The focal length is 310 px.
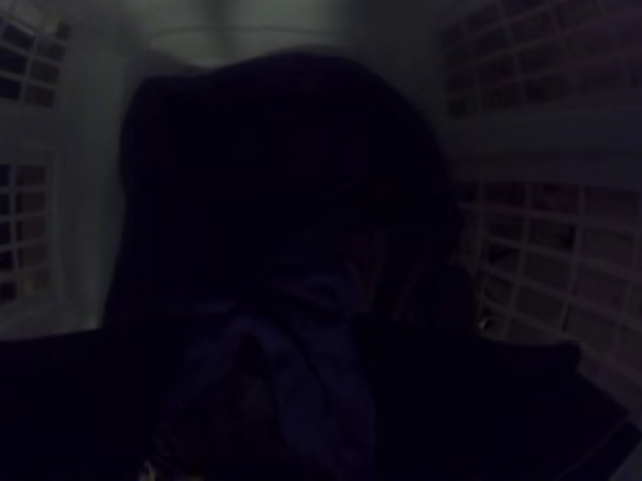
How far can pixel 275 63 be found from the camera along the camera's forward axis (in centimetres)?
21.4

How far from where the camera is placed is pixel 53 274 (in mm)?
174

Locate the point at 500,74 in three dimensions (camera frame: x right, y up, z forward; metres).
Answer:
(0.131, 0.113, 0.164)

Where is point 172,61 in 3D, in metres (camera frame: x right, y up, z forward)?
(-0.113, 0.147, 0.197)

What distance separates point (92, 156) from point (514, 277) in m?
0.327

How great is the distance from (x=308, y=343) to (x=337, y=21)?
24.7 cm

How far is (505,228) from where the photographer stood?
0.605 ft

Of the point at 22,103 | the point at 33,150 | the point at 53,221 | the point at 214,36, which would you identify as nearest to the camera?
the point at 22,103

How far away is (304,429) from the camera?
5.33 inches

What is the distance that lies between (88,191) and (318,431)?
244 millimetres

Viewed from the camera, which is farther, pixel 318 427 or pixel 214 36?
pixel 214 36

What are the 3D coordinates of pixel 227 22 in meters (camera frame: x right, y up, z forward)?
(-0.067, 0.179, 0.196)

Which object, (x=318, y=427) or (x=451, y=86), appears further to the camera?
(x=451, y=86)

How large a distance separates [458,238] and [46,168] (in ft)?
1.065

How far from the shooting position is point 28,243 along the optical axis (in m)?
0.148

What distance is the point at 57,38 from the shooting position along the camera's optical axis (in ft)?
0.430

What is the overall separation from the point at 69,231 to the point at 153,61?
6.20 inches

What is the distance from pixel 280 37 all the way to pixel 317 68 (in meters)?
0.041

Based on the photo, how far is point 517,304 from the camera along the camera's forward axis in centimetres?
17.3

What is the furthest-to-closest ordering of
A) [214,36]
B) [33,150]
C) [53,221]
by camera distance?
1. [214,36]
2. [53,221]
3. [33,150]

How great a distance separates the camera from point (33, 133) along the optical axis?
13.9cm

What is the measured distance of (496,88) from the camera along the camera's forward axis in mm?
172

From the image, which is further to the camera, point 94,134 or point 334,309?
point 94,134
